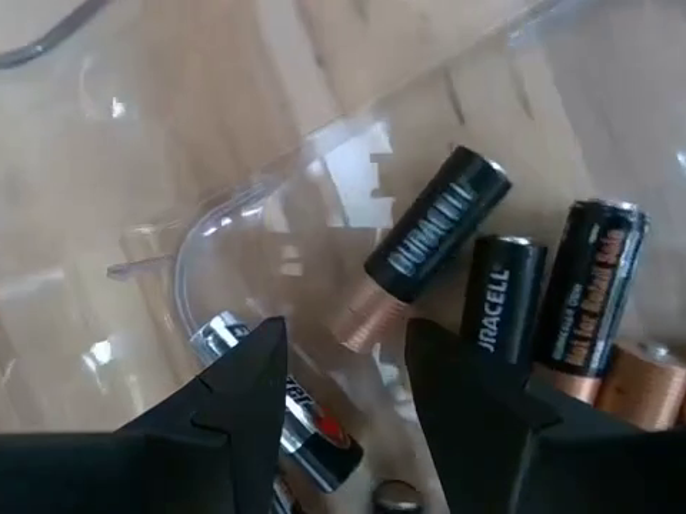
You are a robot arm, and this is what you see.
(1) Test item: indicate whether the silvery battery seen at [300, 414] is located left or right of the gripper.
Solution: Left
(2) How far does the silvery battery seen at [300, 414] lie from the point of view of this shot?
Solution: 0.112 m
